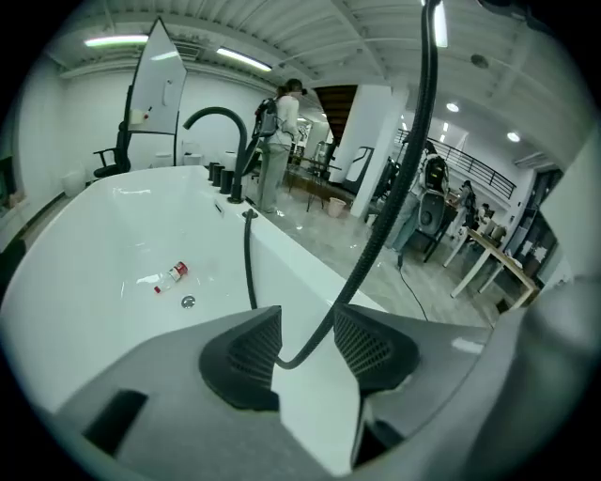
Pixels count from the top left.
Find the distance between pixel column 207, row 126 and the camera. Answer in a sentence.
Pixel column 207, row 126 is at a depth of 259.0 centimetres.
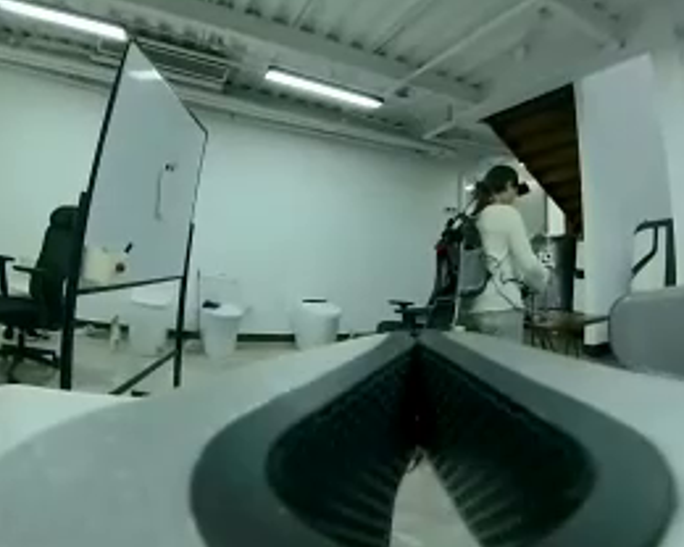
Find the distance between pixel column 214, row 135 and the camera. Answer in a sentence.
Pixel column 214, row 135 is at a depth of 422.6 centimetres.
